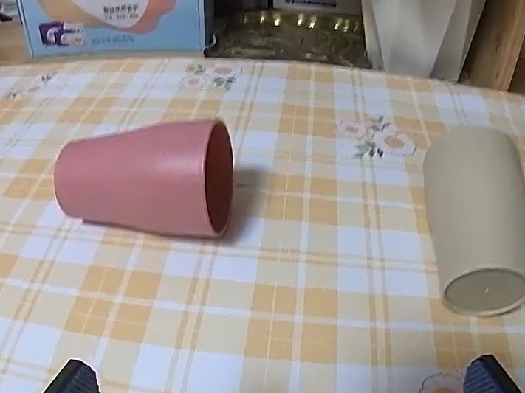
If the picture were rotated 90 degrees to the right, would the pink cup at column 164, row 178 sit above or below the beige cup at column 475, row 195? Above
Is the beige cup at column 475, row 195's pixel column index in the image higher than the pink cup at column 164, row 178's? Yes
